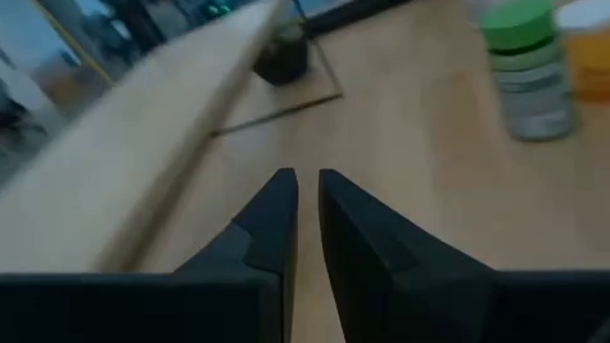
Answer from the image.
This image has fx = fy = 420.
Query: In the real world, how long is the green bottle? Tell me briefly.
Result: The physical length of the green bottle comes to roughly 4.0 inches.
